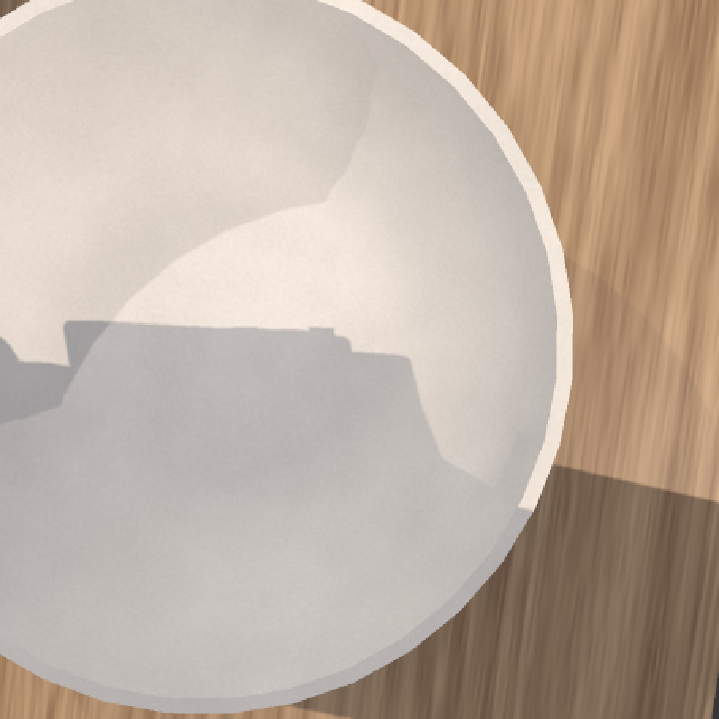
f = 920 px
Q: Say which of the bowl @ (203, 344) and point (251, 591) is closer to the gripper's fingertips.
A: Point (251, 591) is nearer.
